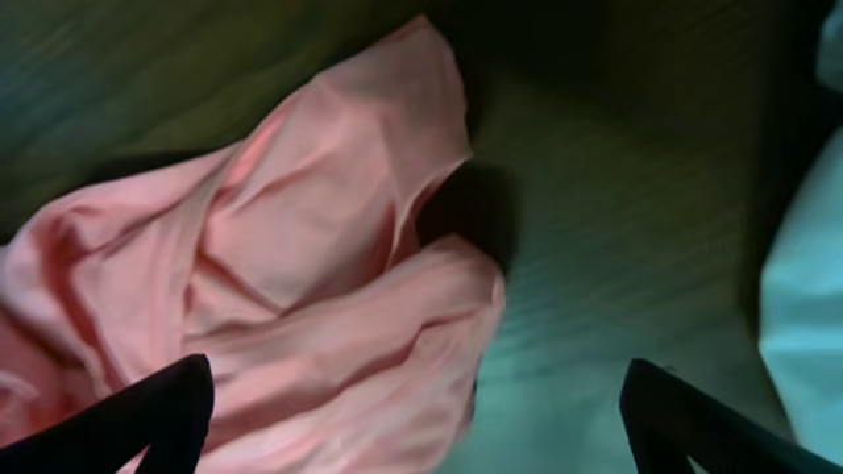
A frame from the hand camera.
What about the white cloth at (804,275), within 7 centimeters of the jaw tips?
Nope
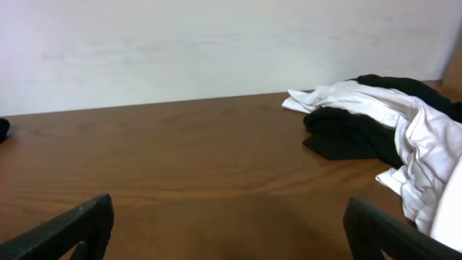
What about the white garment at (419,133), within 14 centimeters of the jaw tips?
Nope
